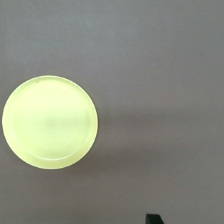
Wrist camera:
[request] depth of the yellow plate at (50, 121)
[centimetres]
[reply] 54.1 cm
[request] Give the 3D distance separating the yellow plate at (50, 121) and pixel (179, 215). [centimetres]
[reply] 33.8 cm
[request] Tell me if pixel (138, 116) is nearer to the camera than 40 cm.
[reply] no
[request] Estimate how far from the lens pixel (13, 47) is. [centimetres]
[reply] 51.6 cm
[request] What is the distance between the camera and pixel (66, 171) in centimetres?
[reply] 56.2 cm
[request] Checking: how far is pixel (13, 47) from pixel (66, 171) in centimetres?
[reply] 26.9 cm
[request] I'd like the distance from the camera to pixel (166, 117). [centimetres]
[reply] 56.4 cm
